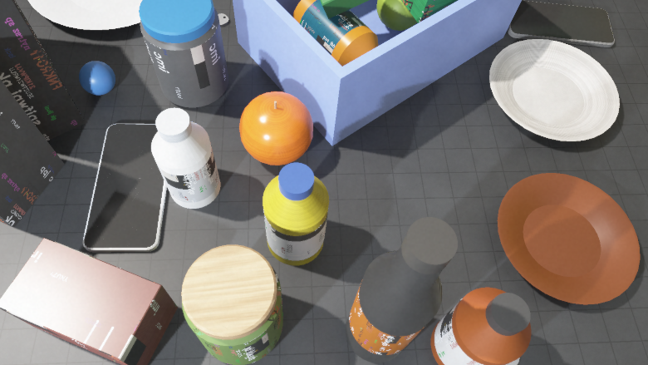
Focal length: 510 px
**Question:** Distance of the phone at pixel 562,24 from the lens?
**Answer:** Roughly 27.9 in

**Question:** Can you measure the bottle at pixel 296,214 to the box at pixel 90,304?
**Answer:** Roughly 7.3 in

**Question:** Is the box at pixel 90,304 farther from the camera than the point at 425,303? (yes/no)
**Answer:** Yes

**Question:** The point at 190,46 vs the bottle at pixel 296,214: is the first one farther from the camera? (yes/no)
**Answer:** Yes

